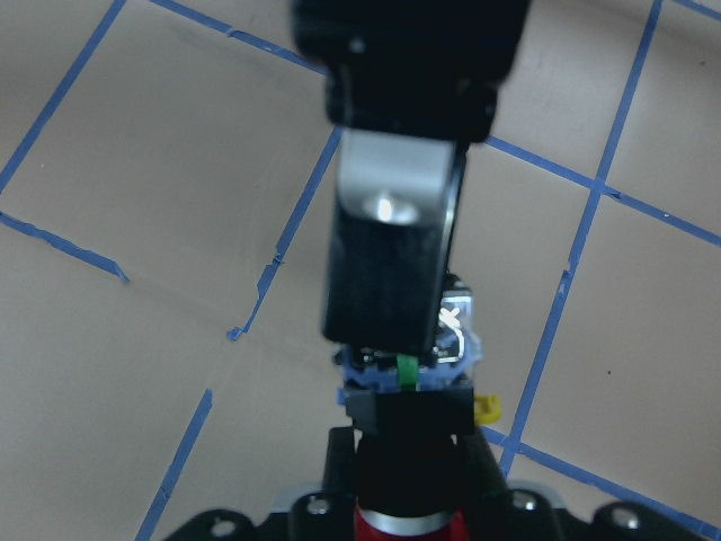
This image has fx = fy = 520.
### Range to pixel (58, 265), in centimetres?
Its depth is about 43.0 cm.

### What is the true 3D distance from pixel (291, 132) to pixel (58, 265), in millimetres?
I'd say 226 mm.

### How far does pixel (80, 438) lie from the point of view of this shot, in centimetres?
40.2 cm from the camera.

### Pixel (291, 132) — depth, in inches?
Close to 18.6 in.

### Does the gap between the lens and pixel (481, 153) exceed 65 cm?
No

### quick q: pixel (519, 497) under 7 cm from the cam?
No

